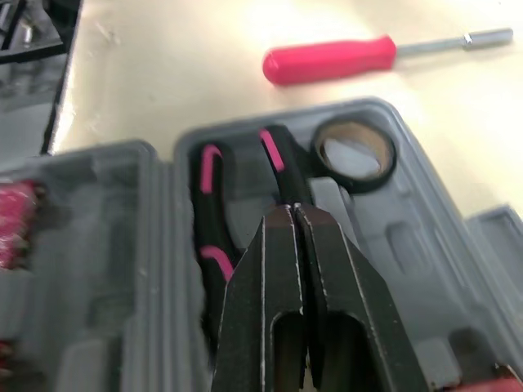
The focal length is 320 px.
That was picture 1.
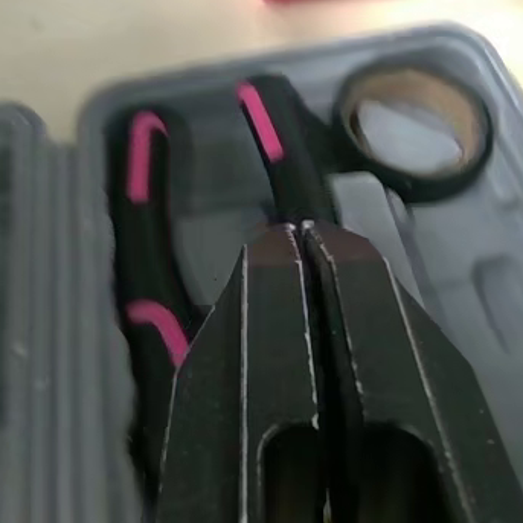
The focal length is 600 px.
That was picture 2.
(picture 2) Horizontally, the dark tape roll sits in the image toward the right.
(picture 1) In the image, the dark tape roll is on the right.
